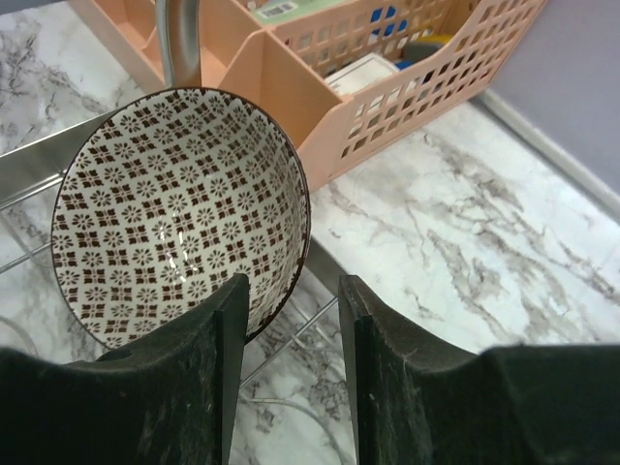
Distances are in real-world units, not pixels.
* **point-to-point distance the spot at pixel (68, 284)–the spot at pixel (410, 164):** 27.7 cm.
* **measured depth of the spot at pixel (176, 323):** 9.5 cm.
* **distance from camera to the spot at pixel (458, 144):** 36.6 cm.
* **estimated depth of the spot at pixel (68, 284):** 16.1 cm.
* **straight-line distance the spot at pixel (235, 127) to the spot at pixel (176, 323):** 11.2 cm.
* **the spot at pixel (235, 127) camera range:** 18.0 cm.
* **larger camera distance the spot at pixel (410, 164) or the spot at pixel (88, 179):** The spot at pixel (410, 164).
